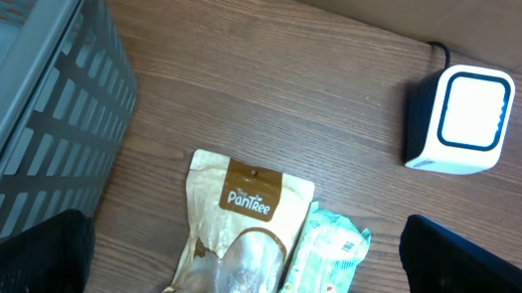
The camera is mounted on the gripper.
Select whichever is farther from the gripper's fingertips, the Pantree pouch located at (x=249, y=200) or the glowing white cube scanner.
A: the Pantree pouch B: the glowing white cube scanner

B

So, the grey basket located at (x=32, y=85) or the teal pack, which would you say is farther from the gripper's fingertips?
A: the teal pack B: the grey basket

A

